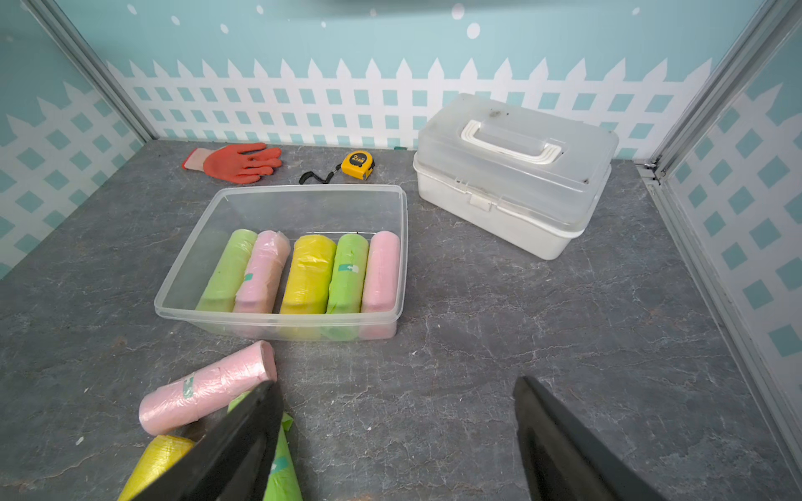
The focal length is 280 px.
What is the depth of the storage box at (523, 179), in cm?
37.9
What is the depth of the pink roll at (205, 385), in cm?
30.0
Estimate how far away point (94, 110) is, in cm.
64.6
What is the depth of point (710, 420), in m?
0.306
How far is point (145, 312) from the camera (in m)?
0.431
